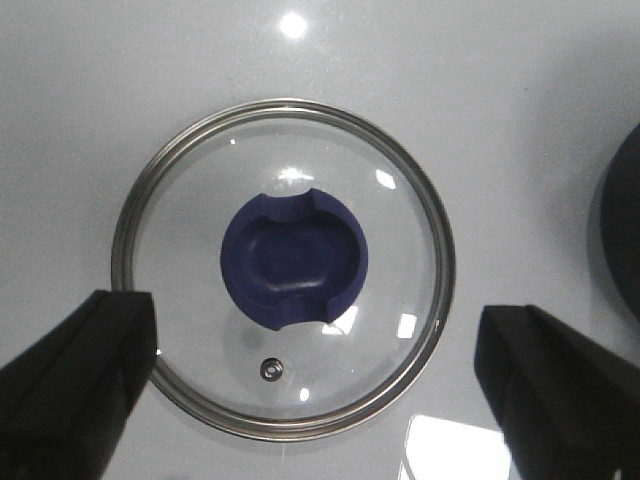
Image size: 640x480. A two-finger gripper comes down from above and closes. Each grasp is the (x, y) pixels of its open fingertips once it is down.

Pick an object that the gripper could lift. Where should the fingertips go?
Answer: [[218, 210], [366, 311]]

